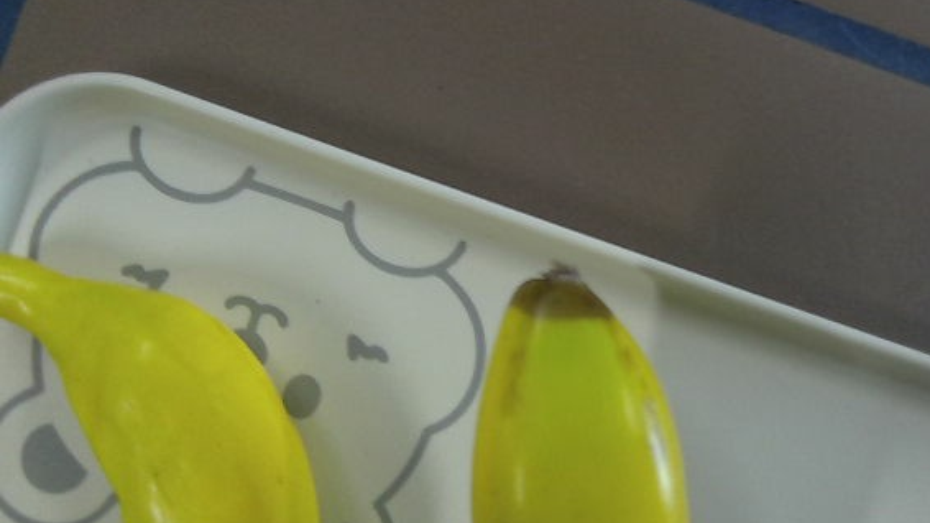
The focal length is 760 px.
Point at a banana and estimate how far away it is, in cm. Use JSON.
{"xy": [579, 487], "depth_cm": 12.8}
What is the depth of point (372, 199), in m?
0.188
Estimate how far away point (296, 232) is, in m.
0.188
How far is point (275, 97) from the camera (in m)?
0.191
